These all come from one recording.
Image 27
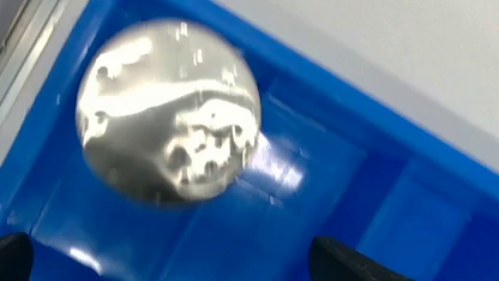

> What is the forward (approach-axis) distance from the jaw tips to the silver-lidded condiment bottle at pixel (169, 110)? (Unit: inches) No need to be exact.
1 in
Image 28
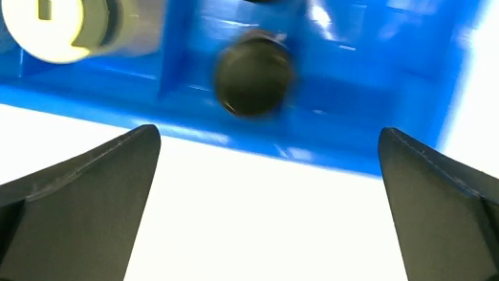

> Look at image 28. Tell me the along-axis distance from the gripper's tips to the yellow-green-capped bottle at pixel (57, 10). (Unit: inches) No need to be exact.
2 in
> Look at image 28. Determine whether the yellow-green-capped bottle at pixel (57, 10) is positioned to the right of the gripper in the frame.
no
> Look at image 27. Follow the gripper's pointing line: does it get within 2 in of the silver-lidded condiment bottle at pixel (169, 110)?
yes
